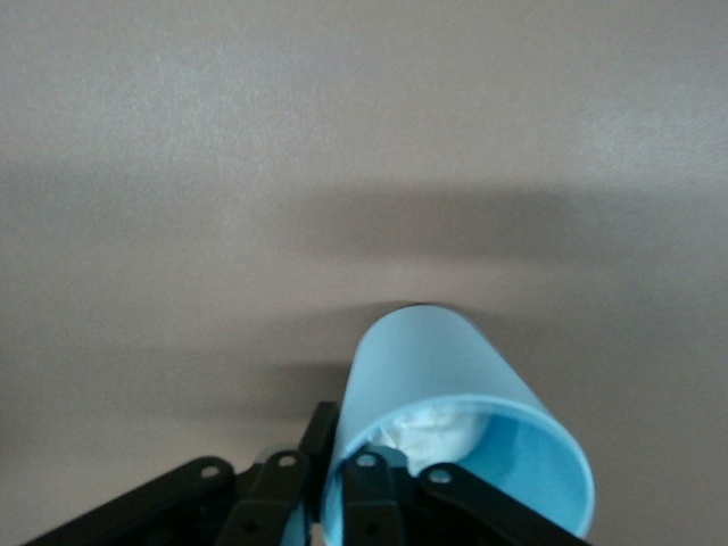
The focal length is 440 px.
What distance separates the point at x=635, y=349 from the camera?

I'd say 20.1 cm.

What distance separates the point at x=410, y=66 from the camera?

I'd say 17.3 cm.

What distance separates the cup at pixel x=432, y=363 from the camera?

I'd say 13.8 cm.

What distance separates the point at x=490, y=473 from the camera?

I'd say 16.8 cm.

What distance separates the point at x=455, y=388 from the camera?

I'd say 12.2 cm.

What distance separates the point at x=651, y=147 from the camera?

I'd say 18.0 cm.

